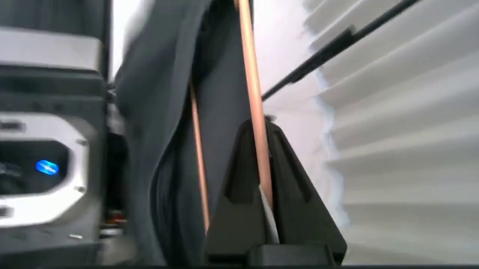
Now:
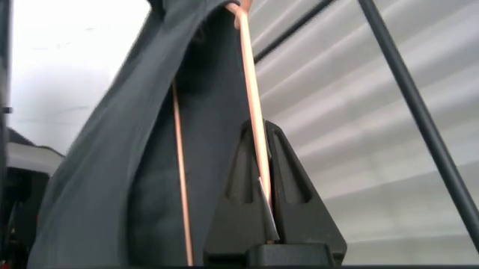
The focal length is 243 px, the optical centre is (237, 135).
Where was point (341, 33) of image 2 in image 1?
out of view
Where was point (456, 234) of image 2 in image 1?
out of view
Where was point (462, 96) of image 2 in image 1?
out of view
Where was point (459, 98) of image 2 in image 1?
out of view
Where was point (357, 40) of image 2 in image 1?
out of view
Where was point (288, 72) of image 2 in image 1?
[404, 38]
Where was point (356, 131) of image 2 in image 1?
out of view
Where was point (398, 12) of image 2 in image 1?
out of view
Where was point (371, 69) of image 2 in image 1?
out of view
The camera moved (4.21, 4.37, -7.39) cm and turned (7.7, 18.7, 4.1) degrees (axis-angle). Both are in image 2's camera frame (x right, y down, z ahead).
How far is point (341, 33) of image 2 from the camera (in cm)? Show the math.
Match in image 1: out of view, so can't triangulate
Estimated depth ≈ 112.7 cm
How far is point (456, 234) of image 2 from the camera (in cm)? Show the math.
Match in image 1: out of view, so can't triangulate
Estimated depth ≈ 79.8 cm
